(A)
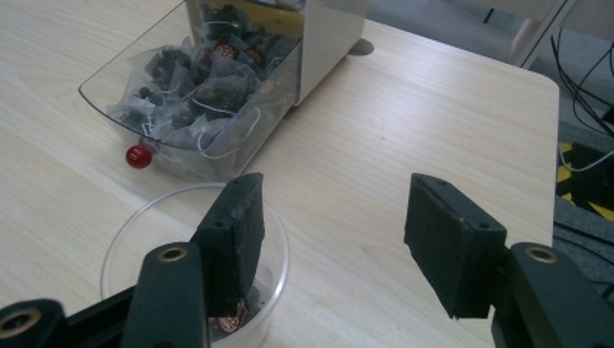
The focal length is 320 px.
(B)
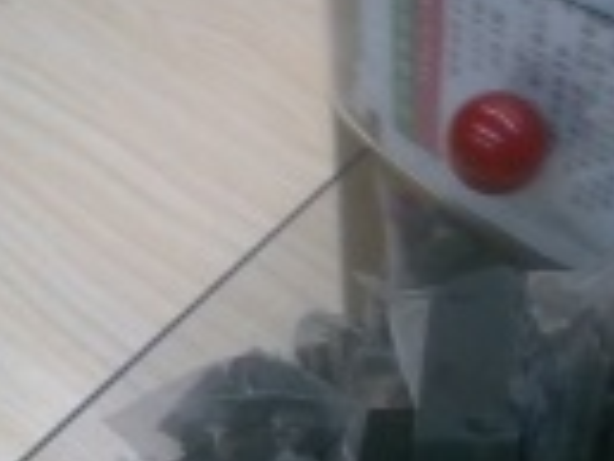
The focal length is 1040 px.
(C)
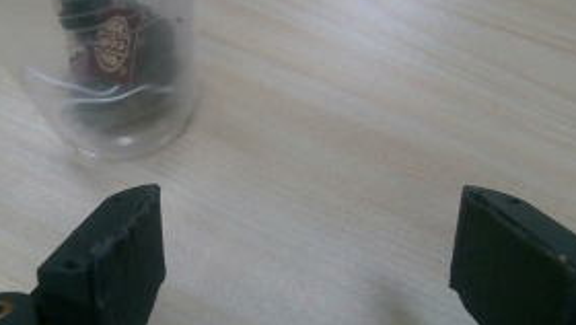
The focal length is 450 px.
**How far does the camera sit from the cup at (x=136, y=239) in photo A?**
about 22.4 cm

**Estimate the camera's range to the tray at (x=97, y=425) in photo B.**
about 22.8 cm

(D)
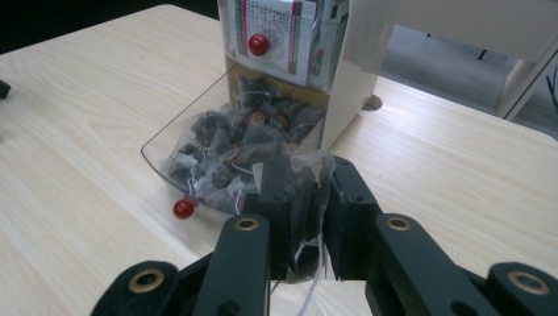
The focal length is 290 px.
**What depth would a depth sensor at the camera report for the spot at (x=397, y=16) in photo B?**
about 18.8 cm

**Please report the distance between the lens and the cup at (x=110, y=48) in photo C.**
about 12.2 cm

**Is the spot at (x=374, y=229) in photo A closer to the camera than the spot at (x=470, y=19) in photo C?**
nope

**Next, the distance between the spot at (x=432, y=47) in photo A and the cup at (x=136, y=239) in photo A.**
about 41.6 cm

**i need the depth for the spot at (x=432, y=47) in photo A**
about 42.4 cm

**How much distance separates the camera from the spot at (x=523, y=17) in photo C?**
about 18.7 cm

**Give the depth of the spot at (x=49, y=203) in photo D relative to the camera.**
about 28.5 cm

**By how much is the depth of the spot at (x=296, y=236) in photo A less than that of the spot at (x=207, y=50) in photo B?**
19.7 cm

